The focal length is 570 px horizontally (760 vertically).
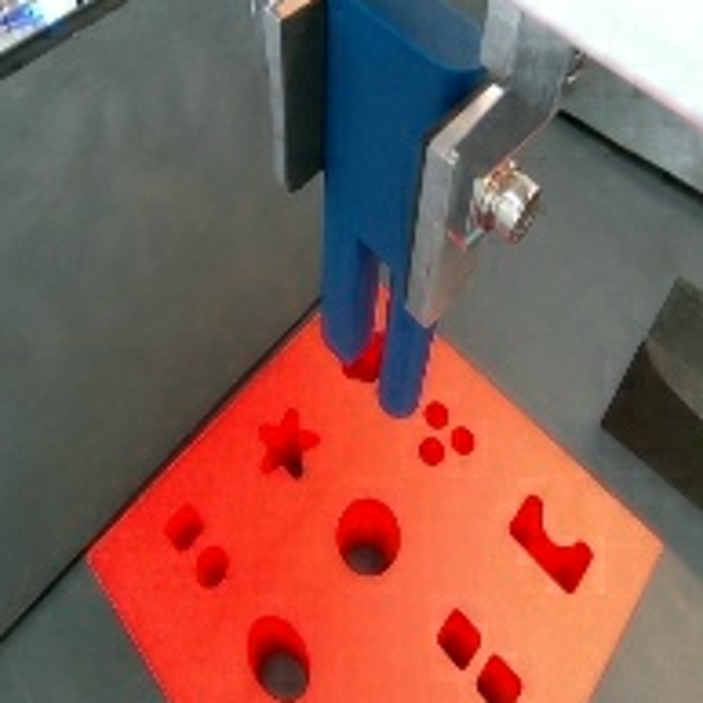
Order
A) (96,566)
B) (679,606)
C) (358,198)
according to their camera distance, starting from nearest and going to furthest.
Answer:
(358,198), (96,566), (679,606)

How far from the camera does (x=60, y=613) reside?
347 mm

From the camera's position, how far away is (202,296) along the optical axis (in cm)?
40.3

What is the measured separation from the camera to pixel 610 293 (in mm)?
476

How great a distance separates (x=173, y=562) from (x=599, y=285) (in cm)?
37.0

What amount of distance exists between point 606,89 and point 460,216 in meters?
0.52

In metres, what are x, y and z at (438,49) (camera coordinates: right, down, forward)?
(0.018, -0.047, 0.117)

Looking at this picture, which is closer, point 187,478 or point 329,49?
point 329,49

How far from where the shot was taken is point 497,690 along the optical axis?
0.30m

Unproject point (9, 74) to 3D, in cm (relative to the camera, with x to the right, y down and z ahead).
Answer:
(-20.8, -12.6, 33.4)

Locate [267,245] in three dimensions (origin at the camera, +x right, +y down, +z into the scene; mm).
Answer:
(-64, -60, 431)

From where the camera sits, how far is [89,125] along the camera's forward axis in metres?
0.36

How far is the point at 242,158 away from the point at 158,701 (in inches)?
10.87

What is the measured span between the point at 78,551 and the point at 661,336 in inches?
17.06

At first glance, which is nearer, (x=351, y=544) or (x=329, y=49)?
(x=329, y=49)

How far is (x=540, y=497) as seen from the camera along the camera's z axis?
335 millimetres

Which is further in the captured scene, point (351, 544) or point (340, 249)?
point (351, 544)

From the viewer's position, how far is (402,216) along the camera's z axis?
142 millimetres

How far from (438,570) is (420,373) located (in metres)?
0.16

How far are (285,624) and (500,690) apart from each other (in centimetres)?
11.5

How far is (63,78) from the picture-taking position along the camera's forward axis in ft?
1.14

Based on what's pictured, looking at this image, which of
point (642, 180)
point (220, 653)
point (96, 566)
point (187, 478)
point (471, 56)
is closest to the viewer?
point (471, 56)

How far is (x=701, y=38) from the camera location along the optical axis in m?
0.07
